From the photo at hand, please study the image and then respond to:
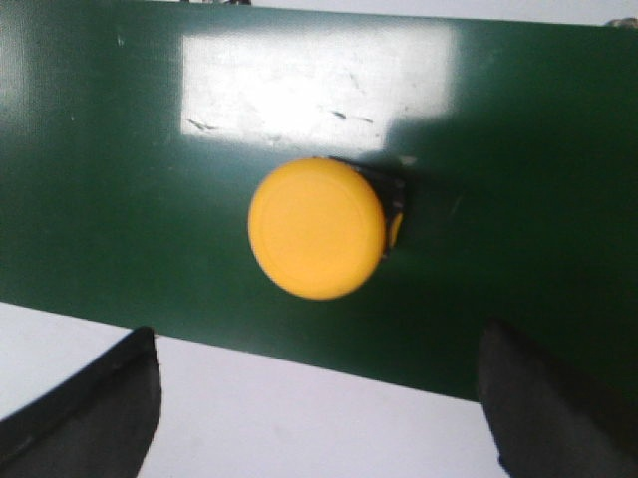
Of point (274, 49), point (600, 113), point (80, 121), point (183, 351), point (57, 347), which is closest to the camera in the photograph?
point (600, 113)

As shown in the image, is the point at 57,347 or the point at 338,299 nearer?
the point at 338,299

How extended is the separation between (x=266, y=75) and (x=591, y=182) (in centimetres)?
13.2

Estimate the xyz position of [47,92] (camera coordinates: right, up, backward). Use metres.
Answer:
(-0.123, 0.062, -0.227)

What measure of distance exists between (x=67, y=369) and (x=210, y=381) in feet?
0.344

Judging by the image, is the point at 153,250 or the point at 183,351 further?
the point at 183,351

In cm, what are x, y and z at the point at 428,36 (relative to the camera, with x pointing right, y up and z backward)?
(4.2, 7.2, -18.7)

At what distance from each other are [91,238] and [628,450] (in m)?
0.225

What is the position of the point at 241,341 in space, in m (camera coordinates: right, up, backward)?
(-0.034, -0.052, -0.224)

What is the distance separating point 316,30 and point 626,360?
0.574 ft

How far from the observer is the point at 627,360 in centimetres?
18.8

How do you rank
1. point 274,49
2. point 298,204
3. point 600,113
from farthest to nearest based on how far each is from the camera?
point 274,49
point 600,113
point 298,204

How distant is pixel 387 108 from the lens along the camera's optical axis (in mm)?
194

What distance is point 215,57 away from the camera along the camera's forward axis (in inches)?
8.13

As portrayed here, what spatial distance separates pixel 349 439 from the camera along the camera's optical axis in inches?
11.59

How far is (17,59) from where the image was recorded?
22.8cm

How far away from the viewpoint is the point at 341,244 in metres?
0.130

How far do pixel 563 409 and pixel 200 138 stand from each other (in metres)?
0.174

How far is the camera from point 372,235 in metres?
0.129

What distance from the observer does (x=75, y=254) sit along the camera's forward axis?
0.776 ft

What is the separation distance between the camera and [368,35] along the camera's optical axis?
19.2cm

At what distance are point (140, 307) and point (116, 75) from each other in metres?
0.106
